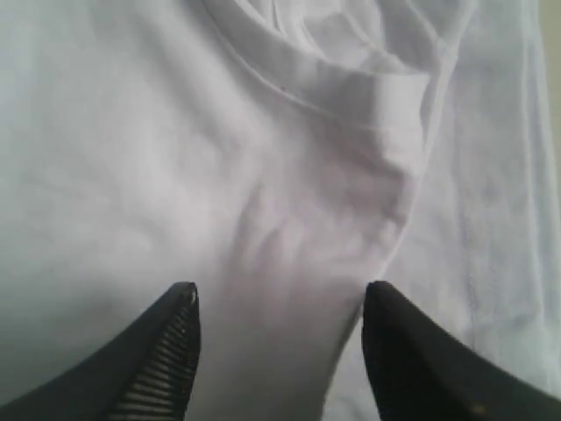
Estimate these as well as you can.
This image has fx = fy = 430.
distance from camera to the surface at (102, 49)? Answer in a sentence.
The camera is separated from the surface at (102, 49) by 0.164 m.
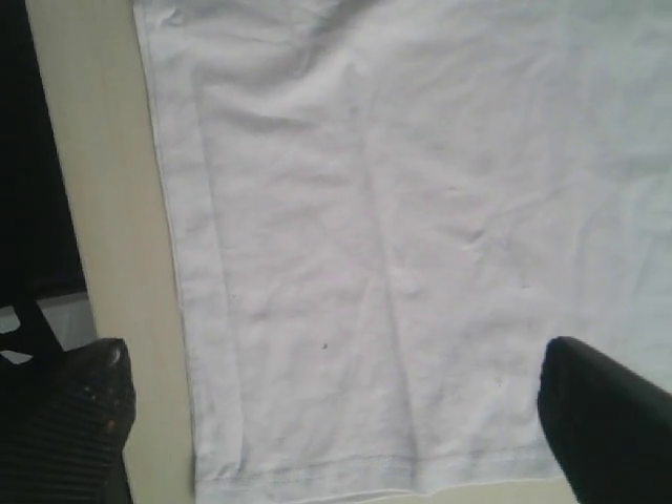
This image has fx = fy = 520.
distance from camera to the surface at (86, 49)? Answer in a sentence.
The camera is separated from the surface at (86, 49) by 0.289 m.
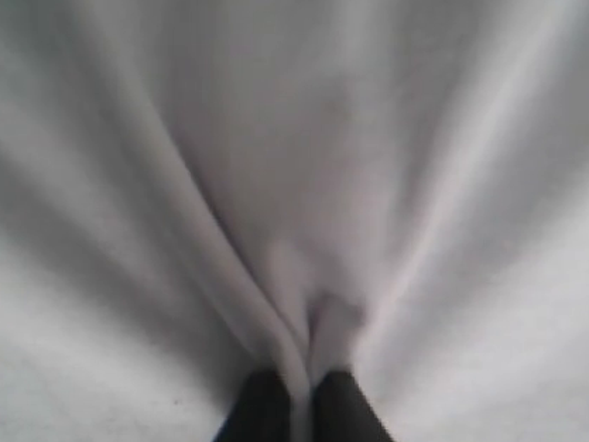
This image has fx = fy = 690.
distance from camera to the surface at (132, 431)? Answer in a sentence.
The camera is separated from the surface at (132, 431) by 0.118 m.
